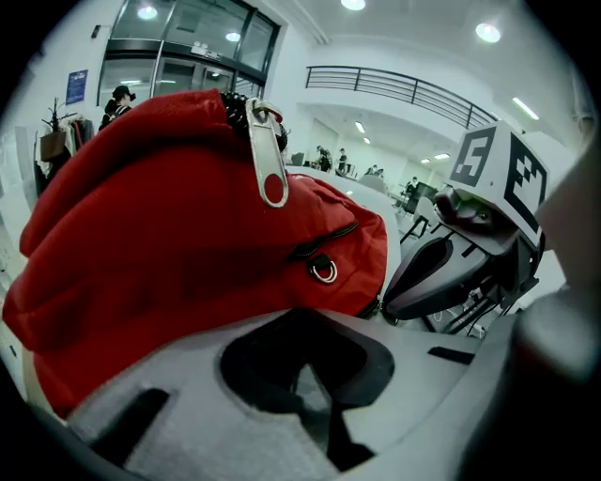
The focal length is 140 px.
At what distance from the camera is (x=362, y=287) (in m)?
0.14

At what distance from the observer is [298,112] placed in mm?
3456

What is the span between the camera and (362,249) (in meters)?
0.18

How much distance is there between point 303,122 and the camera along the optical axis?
3865 mm

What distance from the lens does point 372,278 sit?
0.485 feet

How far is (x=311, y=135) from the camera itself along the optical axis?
14.805 feet

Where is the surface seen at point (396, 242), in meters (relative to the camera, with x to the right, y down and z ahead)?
(0.208, 0.006, 0.271)

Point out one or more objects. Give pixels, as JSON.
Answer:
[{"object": "metal D-ring", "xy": [324, 271]}]

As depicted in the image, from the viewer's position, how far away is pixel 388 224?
35.3 centimetres

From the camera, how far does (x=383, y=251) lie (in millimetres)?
186

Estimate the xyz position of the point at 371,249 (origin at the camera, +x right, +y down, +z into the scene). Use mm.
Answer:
(98, 13, 183)
